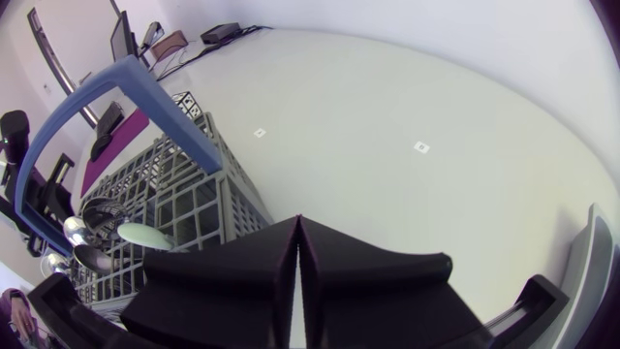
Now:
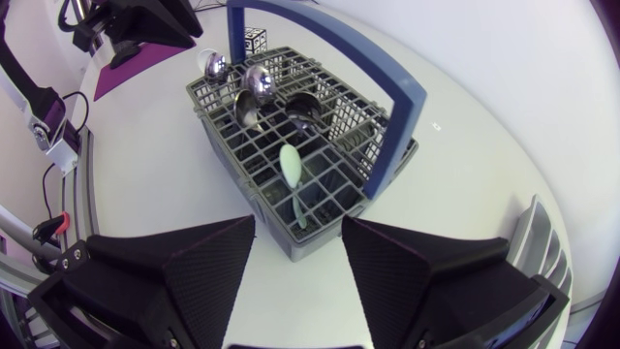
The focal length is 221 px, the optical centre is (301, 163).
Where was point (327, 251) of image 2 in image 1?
out of view
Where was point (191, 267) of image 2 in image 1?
on the gripper
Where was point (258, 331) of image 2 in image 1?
out of view
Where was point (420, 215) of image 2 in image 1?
hidden
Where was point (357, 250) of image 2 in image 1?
on the gripper
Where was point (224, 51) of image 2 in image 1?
hidden
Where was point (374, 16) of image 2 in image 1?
[326, 19]
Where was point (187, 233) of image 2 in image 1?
on the gripper
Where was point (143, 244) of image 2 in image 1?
on the gripper
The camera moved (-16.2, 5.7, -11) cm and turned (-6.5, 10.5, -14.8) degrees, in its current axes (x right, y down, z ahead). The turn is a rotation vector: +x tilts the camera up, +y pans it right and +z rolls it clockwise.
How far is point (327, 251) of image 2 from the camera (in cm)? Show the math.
Same point in image 1: out of view, so can't triangulate
Depth ≈ 24.6 cm
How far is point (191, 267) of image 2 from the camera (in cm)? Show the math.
Same point in image 1: it moves with the camera, so can't triangulate
Depth ≈ 5.7 cm
